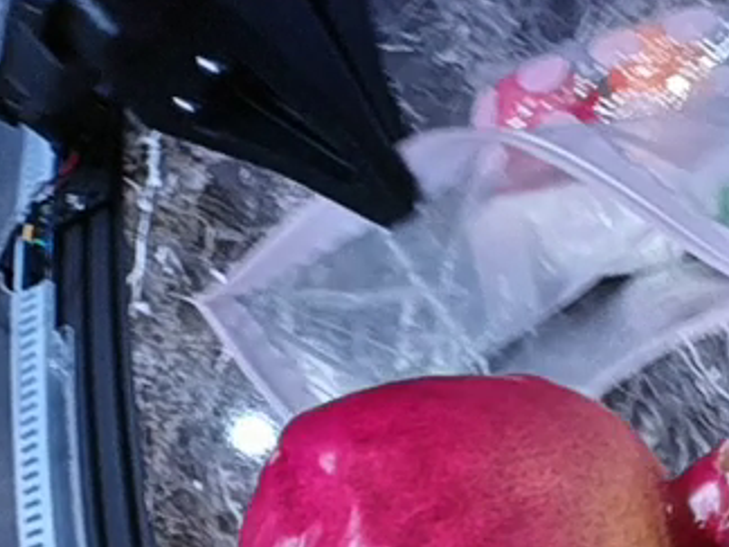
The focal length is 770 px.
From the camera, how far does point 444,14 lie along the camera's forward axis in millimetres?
536

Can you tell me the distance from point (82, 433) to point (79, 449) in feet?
0.038

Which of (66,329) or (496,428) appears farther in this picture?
(66,329)

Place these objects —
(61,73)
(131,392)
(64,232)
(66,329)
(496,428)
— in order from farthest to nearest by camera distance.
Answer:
1. (64,232)
2. (66,329)
3. (131,392)
4. (61,73)
5. (496,428)

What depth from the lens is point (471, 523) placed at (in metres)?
0.083

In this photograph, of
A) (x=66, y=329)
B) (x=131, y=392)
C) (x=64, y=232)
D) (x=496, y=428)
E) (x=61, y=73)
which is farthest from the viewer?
(x=64, y=232)

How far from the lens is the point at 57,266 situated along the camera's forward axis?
1.989ft

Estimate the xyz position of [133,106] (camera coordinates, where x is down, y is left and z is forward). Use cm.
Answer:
(-4.3, 6.2, 19.6)

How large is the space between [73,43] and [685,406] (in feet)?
1.048

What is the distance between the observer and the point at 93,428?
1.697 ft

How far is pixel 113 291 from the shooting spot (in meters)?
0.563

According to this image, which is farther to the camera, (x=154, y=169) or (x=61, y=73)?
(x=154, y=169)

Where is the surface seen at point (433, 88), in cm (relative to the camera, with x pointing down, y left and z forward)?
(-12.4, -4.5, 50.9)

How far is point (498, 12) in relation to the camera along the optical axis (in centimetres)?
51.4

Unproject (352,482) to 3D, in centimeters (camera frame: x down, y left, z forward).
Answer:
(2.5, 0.2, 8.9)

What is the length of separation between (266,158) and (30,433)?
43.6cm

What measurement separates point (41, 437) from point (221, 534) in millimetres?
184

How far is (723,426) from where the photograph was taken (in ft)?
1.120

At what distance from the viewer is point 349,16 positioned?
0.578ft

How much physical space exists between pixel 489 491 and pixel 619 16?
0.455 meters

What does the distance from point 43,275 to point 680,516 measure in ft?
1.971

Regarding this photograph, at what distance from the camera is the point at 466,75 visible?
501mm

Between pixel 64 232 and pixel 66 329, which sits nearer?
pixel 66 329
